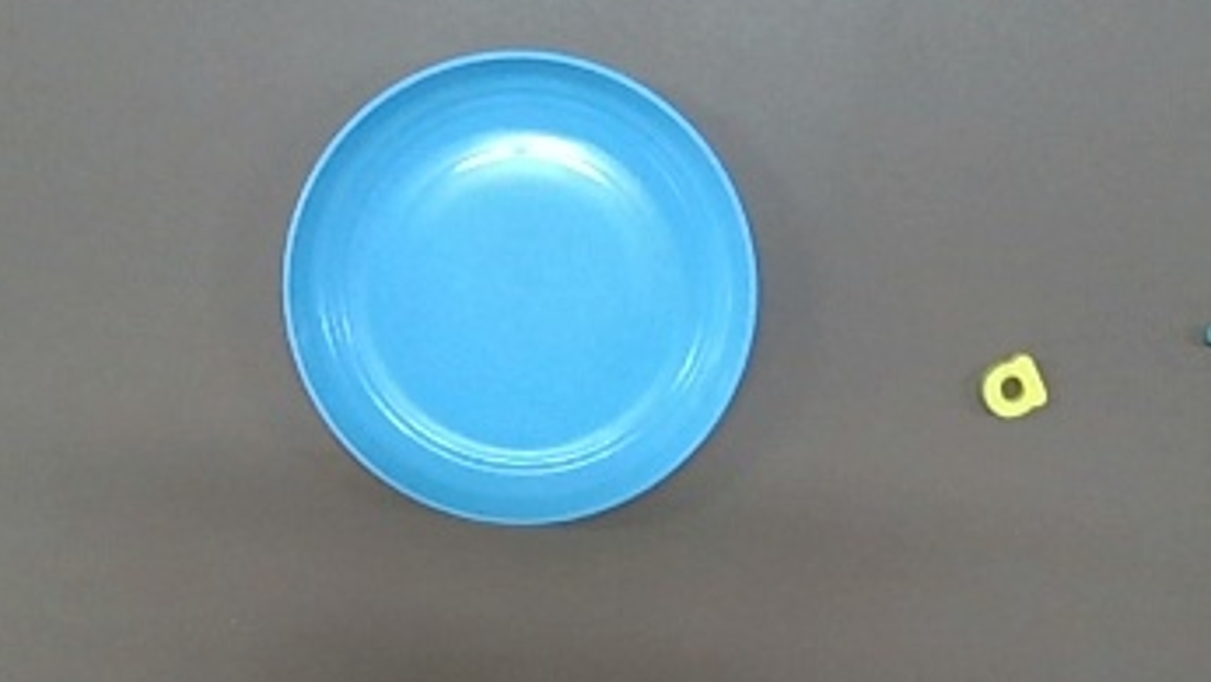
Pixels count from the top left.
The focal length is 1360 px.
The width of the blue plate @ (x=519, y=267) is 19.8 centimetres.
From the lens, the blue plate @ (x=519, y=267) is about 58.4 centimetres away.
